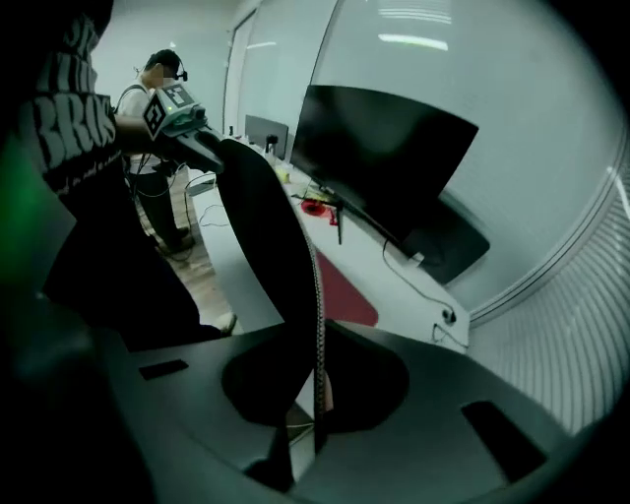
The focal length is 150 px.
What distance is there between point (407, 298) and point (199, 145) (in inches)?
24.80

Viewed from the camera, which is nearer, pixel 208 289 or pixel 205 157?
pixel 205 157

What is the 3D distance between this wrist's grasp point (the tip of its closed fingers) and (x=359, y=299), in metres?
0.31

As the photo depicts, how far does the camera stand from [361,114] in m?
0.34

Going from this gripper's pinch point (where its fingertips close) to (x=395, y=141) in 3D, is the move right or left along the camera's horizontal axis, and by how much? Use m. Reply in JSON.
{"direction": "right", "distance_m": 0.211}

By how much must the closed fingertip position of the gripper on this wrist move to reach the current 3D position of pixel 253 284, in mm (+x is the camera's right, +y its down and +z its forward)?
(-150, 34, 237)

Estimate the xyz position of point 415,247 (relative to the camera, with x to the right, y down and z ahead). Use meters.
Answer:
(0.375, -0.008, 0.505)

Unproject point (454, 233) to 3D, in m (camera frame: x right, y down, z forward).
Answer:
(0.445, -0.052, 0.381)

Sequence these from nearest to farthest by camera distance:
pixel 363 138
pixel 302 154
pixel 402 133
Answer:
pixel 402 133, pixel 363 138, pixel 302 154

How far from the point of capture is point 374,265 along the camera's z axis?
1.577 feet

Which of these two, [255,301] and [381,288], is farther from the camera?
[381,288]

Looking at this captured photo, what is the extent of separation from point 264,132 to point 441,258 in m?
1.31

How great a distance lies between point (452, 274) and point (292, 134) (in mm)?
1076

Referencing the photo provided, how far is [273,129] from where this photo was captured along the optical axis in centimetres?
83.2

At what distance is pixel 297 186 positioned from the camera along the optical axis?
71.2cm

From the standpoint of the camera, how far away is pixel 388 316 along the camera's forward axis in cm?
36.4

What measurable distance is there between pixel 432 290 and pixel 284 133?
113.0 cm

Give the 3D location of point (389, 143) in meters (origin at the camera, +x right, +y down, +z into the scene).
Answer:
(0.193, -0.285, 0.325)

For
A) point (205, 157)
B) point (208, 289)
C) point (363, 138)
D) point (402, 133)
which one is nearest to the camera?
point (205, 157)

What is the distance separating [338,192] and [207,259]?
1256 millimetres

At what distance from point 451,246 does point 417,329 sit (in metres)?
0.29

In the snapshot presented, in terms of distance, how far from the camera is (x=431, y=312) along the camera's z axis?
1.310ft

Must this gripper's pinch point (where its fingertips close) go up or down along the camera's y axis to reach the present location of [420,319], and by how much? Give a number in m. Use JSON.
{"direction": "down", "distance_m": 0.160}

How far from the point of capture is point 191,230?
1.27 m

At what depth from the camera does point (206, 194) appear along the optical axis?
51.4 centimetres

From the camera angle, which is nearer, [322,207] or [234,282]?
[234,282]

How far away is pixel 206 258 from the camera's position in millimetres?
1142
